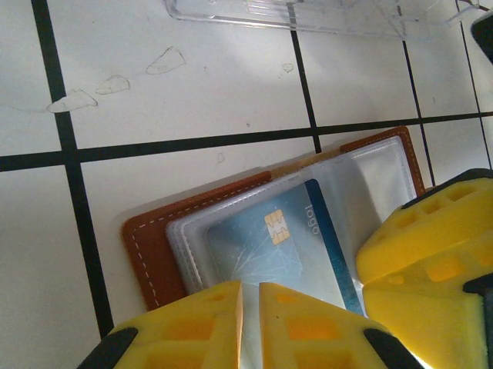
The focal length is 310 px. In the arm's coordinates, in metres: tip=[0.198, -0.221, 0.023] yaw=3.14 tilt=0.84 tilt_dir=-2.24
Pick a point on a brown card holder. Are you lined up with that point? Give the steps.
Brown card holder: at (156, 270)
Where the gripper would land if it went straight down: (241, 294)
Offset right in the picture ≈ -0.024 m
Offset up in the picture ≈ 0.008 m
Picture right, in the arm's axes = (cos(yaw), sin(yaw)) = (cos(3.14), sin(3.14)) = (-1.000, 0.002)
Picture up, in the arm's axes = (-sin(yaw), cos(yaw)) = (-0.002, -1.000)
Move = offset right × picture right + offset up × picture up = -0.024 × (-1.000, 0.002) + 0.008 × (-0.002, -1.000) = (0.024, -0.008) m
Goal = tip + move = (0.198, -0.221) + (0.024, -0.008) = (0.222, -0.229) m
Distance to move = √(0.024² + (-0.008)²) = 0.025 m
Lined up (within 0.02 m)? 0.025 ≥ 0.02, so no
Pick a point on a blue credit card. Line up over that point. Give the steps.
Blue credit card: at (281, 241)
Where the gripper would land if it went straight down: (241, 294)
Offset right in the picture ≈ 0.018 m
Offset up in the picture ≈ 0.017 m
Picture right, in the arm's axes = (cos(yaw), sin(yaw)) = (cos(3.14), sin(3.14)) = (-1.000, 0.002)
Picture up, in the arm's axes = (-sin(yaw), cos(yaw)) = (-0.002, -1.000)
Move = offset right × picture right + offset up × picture up = 0.018 × (-1.000, 0.002) + 0.017 × (-0.002, -1.000) = (-0.018, -0.017) m
Goal = tip + move = (0.198, -0.221) + (-0.018, -0.017) = (0.180, -0.238) m
Distance to move = √((-0.018)² + (-0.017)²) = 0.025 m
Already lined up (within 0.02 m)? 0.025 ≥ 0.02, so no
